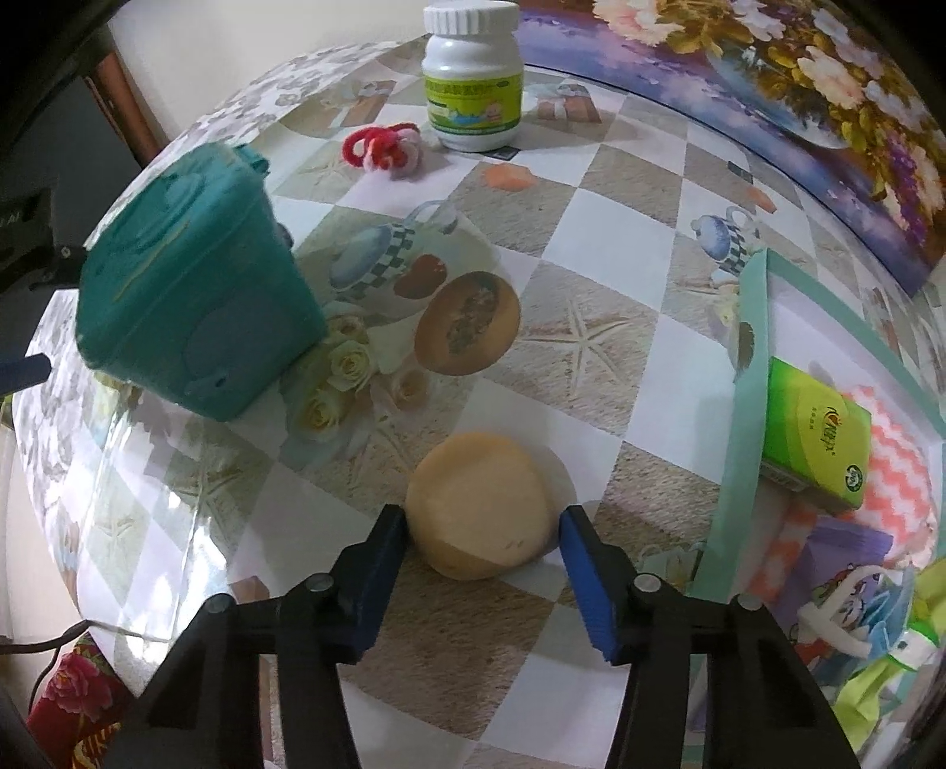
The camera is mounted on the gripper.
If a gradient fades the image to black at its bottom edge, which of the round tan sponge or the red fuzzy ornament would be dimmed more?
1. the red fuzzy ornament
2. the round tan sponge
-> 2
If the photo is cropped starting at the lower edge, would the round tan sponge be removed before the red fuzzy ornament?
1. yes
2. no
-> 1
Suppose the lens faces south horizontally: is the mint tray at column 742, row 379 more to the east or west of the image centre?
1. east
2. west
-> 2
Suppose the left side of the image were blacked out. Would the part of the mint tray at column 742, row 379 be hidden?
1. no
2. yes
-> 1
